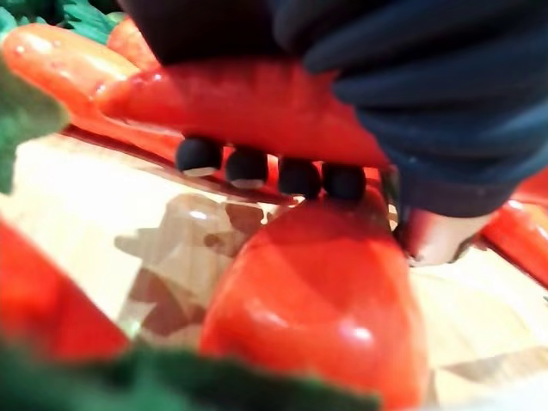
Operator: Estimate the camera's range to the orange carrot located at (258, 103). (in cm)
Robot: 8.7 cm
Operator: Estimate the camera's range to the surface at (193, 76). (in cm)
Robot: 9.3 cm
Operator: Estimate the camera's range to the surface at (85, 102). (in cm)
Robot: 16.4 cm
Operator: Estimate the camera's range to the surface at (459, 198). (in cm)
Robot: 6.6 cm
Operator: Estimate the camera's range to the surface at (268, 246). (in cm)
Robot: 8.4 cm
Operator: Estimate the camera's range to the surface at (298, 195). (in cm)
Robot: 11.2 cm
